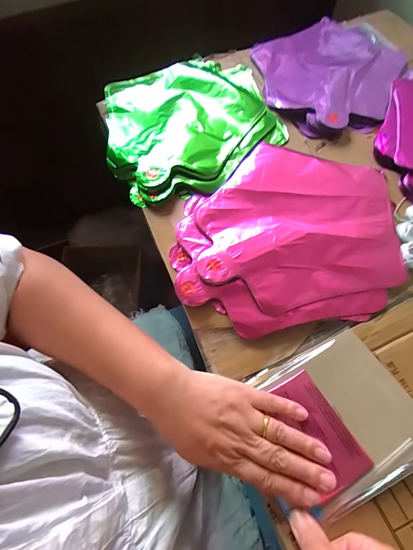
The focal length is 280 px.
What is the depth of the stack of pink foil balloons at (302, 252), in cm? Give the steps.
Endpoints: (169, 252), (401, 254)
Actual size ≈ 27.9 cm
Apparent size = √((401 - 169)² + (254 - 252)²) = 232 px
Depth = focal length · actual size / apparent size = 280 · 27.9 / 232 = 33.7 cm
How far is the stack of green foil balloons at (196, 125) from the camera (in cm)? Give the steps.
Endpoints: (107, 133), (288, 133)
Actual size ≈ 27.1 cm
Apparent size = 288 - 107 = 181 px
Depth = focal length · actual size / apparent size = 280 · 27.1 / 181 = 41.9 cm
